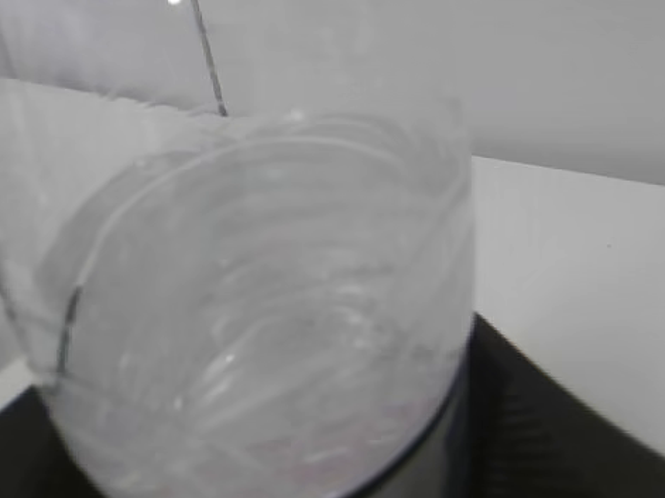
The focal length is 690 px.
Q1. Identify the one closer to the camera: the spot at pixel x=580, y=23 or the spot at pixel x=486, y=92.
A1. spot at pixel x=580, y=23

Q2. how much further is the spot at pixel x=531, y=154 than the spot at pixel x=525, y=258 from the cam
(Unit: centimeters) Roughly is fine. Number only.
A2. 8

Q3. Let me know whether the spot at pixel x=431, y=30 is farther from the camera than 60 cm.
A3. No

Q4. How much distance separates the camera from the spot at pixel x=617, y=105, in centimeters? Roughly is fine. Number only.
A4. 33

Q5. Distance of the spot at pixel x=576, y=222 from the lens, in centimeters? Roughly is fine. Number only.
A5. 31

